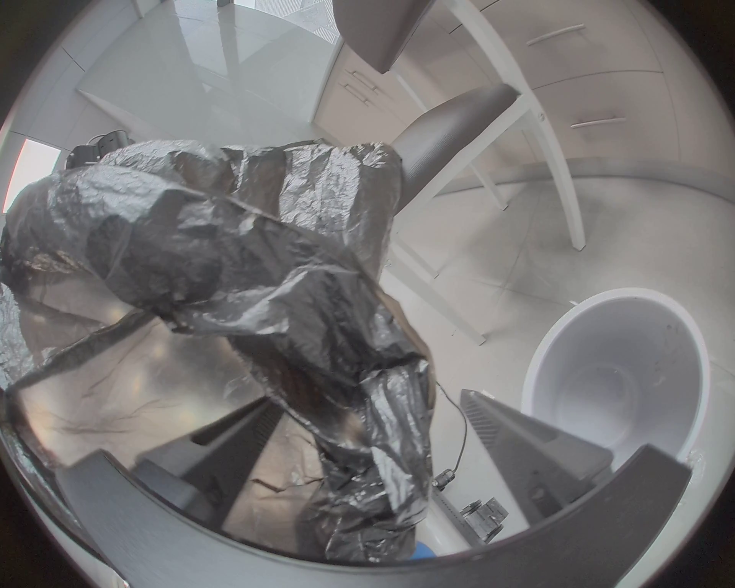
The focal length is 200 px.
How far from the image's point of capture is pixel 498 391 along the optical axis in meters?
0.372

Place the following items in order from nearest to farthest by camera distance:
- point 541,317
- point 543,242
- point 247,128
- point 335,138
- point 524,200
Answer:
point 541,317
point 543,242
point 524,200
point 247,128
point 335,138

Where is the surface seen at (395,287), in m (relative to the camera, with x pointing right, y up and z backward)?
(0.134, 0.033, -0.916)

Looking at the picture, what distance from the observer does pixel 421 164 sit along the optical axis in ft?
0.737

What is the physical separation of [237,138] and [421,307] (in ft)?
3.780

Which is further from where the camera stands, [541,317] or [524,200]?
[524,200]

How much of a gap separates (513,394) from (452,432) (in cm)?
17.0

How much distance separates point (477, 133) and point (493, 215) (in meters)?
0.549

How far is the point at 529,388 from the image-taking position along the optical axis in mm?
169

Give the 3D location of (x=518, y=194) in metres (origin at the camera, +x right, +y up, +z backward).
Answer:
(0.553, 0.364, -0.562)

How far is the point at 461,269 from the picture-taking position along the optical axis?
0.649m

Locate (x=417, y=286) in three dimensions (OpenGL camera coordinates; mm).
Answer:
(93, 15, -350)

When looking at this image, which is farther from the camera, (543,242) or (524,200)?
(524,200)

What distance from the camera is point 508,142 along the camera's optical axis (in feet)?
1.402

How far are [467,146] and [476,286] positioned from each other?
45.6 centimetres

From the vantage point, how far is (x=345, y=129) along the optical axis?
0.778 m

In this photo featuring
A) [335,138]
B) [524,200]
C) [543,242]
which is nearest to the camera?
[543,242]

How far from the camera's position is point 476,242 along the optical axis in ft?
2.134

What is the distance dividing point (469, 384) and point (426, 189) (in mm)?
448

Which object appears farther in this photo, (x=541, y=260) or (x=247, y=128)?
(x=247, y=128)

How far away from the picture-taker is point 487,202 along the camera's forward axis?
67.8 cm

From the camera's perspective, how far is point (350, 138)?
82.4 cm

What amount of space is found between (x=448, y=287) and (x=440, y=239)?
277mm
